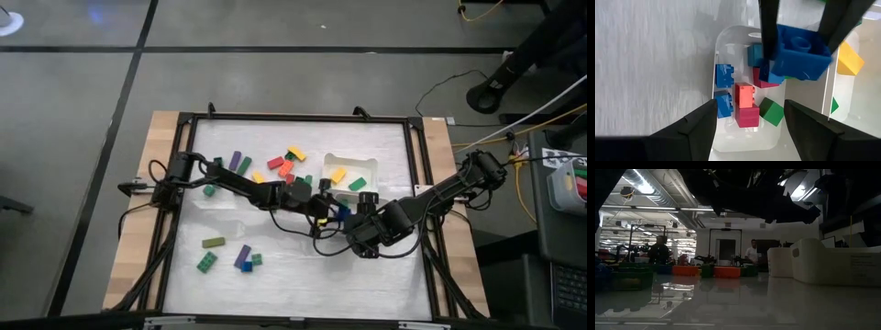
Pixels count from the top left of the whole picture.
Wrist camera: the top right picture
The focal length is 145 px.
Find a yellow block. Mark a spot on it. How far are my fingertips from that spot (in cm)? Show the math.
Where the fingertips would meet: at (751, 105), depth ≈ 10.9 cm
Yellow block: at (849, 60), depth ≈ 24.1 cm
Ahead = object depth - fingertip depth = 24.1 - 10.9 = 13.2 cm
Right of the fingertips ≈ 17.6 cm
Down from the fingertips ≈ -5.2 cm
Distance = √(ahead² + right² + down²) = √(13.2² + 17.6² + (-5.2)²) = 22.6 cm
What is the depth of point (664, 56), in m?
0.211
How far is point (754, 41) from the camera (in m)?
0.208
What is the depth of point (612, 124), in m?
0.207
